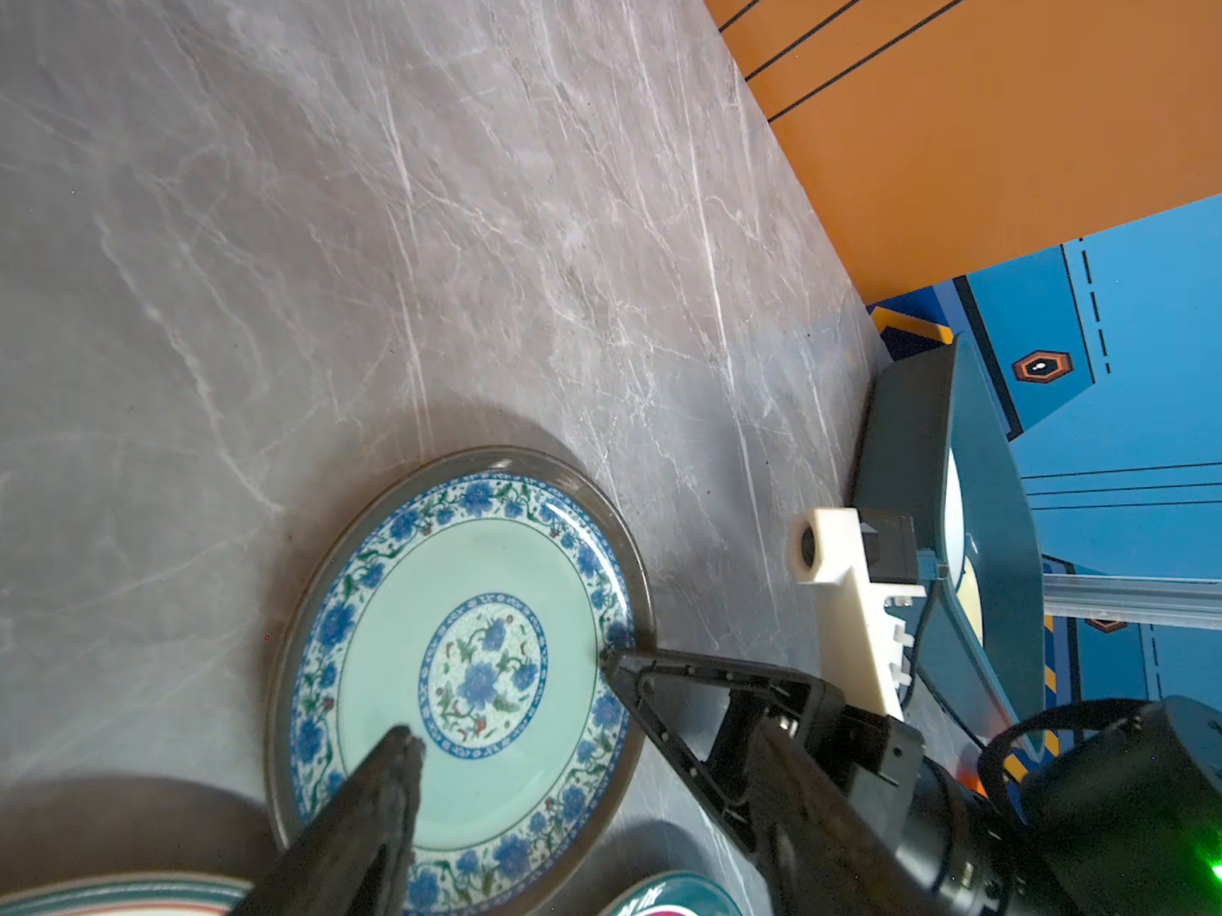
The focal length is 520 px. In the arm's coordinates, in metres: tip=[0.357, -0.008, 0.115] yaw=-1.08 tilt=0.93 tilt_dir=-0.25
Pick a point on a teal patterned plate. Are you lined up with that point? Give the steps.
Teal patterned plate: at (474, 669)
Spot straight below the gripper: (371, 670)
Error right in the picture ~ 0.038 m
Error up in the picture ~ -0.006 m
Picture right, in the arm's axes = (cos(yaw), sin(yaw)) = (cos(-1.08), sin(-1.08)) = (0.471, -0.882)
Picture up, in the arm's axes = (-sin(yaw), cos(yaw)) = (0.882, 0.471)
Move = error right * picture right + error up * picture up = 0.038 * (0.471, -0.882) + (-0.006) * (0.882, 0.471) = (0.013, -0.036) m
Goal = tip + move = (0.357, -0.008) + (0.013, -0.036) = (0.370, -0.044) m
Length of the move = sqrt(0.013**2 + (-0.036)**2) = 0.038 m
Lined up (within 0.02 m)? 0.038 >= 0.02, so no
